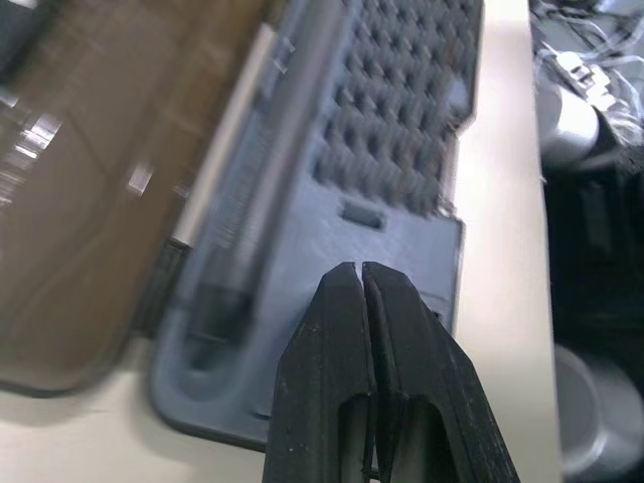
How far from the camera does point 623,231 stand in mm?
257

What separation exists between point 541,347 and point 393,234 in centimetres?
7.3

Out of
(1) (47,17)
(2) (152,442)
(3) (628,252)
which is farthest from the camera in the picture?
(3) (628,252)

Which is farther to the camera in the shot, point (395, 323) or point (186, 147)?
point (186, 147)

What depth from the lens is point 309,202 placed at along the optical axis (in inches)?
4.64

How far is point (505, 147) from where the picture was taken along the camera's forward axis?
0.558ft

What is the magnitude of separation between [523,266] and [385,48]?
0.328 feet

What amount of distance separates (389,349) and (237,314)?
52mm

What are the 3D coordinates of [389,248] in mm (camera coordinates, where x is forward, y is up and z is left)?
(118, -1, -20)

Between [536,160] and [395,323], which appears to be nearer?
[395,323]

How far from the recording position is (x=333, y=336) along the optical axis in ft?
0.214

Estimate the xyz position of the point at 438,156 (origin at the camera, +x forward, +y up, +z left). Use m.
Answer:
(0.138, 0.030, -0.040)

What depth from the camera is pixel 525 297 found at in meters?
0.148

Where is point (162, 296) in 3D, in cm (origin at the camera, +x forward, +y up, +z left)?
(11.4, -1.5, 4.6)

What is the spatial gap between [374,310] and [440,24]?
5.84 inches

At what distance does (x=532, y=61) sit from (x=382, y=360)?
19.8 centimetres

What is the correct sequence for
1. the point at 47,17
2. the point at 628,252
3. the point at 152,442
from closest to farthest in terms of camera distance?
1. the point at 152,442
2. the point at 47,17
3. the point at 628,252

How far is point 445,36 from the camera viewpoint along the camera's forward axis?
6.51 inches

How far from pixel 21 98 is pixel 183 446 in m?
0.124

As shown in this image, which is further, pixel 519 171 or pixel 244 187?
pixel 519 171

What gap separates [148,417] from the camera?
0.106m

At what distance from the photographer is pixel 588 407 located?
239mm

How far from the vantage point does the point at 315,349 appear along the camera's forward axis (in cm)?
6.4
